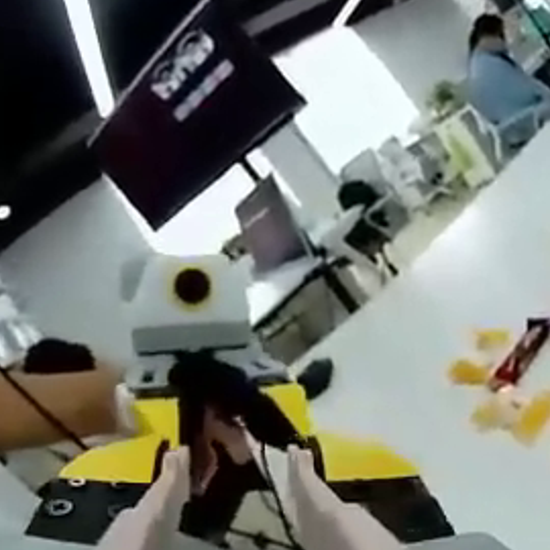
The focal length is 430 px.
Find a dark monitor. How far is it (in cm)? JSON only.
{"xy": [276, 241], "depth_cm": 115.2}
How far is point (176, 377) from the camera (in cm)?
24.7
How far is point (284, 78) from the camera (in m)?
0.91
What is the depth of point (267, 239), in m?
1.19
